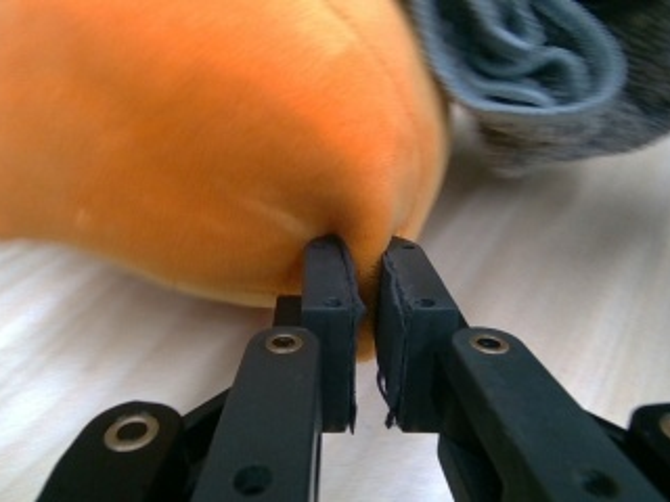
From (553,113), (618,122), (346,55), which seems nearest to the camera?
(346,55)

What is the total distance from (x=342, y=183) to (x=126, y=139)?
0.053 m

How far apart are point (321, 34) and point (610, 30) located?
0.092 m

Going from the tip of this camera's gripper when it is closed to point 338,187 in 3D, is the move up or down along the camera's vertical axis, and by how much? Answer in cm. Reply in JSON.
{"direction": "up", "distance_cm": 1.9}

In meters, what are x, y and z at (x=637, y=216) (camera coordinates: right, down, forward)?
(0.134, -0.015, 0.204)

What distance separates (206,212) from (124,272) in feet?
0.181

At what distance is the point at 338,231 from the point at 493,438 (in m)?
0.048

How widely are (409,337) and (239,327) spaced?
8.2 cm

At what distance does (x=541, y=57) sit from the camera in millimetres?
126

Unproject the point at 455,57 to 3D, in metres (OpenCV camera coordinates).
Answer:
(0.034, -0.055, 0.130)

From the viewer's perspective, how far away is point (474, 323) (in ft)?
0.510

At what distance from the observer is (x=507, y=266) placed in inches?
6.86

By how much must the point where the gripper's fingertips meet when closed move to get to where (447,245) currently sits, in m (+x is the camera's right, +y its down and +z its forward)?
(0.037, -0.010, 0.061)

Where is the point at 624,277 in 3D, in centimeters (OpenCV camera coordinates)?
(11.4, 1.0, 18.1)

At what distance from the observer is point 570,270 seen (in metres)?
0.178

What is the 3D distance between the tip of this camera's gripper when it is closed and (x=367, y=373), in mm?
36

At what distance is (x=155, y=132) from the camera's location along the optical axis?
0.328 feet

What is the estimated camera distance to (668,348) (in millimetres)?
165

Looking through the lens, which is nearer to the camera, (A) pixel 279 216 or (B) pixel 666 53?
(A) pixel 279 216

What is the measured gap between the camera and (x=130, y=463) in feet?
0.159

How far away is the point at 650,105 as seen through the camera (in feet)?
0.483

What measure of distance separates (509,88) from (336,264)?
83 mm

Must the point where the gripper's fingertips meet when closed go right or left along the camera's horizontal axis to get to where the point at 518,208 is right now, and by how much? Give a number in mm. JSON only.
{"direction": "right", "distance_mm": 71}

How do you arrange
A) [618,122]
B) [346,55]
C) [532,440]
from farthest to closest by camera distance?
[618,122], [346,55], [532,440]

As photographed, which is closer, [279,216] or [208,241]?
[279,216]

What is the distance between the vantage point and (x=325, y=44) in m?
0.101

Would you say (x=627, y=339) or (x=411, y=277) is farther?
(x=627, y=339)
